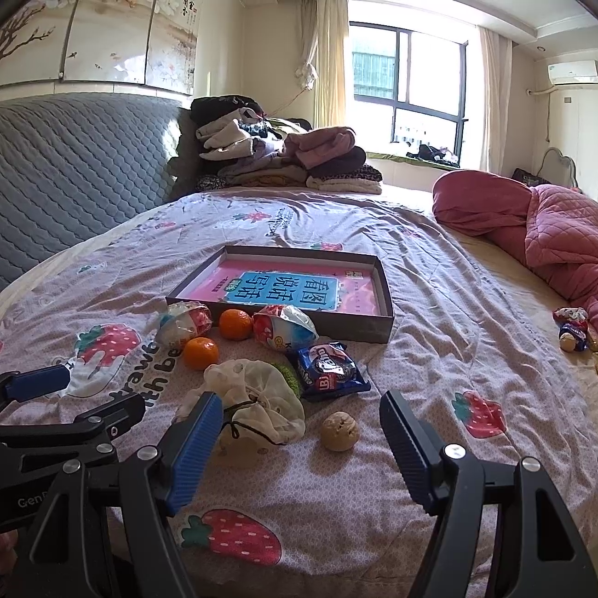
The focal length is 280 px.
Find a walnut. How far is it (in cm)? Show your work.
Pixel: (339, 431)
Edges: (319, 431), (359, 431)
Size in the image = 359 - 319 = 40 px
Real size ≈ 3.2 cm
Distance = focal length × real size / size in the image = 280 × 3.2 / 40 = 22.4 cm
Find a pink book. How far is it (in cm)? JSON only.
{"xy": [352, 295], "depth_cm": 43.4}
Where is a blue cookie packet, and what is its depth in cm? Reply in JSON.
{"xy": [331, 371], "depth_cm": 26.1}
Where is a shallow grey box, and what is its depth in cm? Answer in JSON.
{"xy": [380, 295], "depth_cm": 42.8}
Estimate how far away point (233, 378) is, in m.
0.209
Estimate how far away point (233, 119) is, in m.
1.177
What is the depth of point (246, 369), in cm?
21.9
